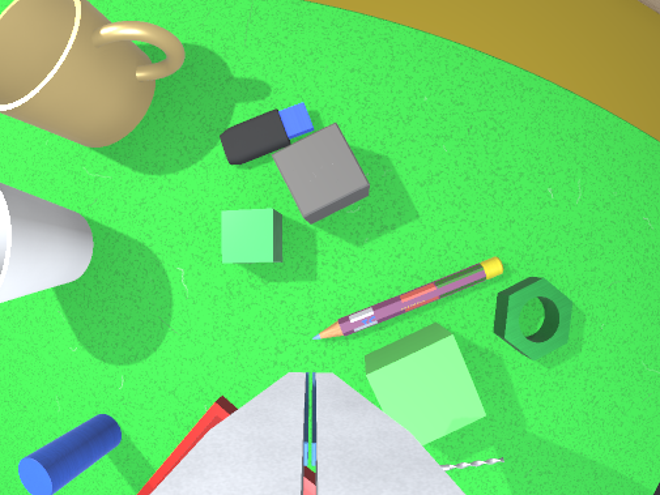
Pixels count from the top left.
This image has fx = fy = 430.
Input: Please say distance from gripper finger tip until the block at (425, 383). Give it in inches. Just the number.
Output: 3.3
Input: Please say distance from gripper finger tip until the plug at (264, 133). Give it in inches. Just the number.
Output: 5.9
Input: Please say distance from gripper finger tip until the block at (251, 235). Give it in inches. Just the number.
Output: 4.2
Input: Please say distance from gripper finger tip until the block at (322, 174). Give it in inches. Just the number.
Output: 4.3
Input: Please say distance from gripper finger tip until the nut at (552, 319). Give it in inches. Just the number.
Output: 6.3
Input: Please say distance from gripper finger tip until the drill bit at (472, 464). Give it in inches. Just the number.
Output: 6.3
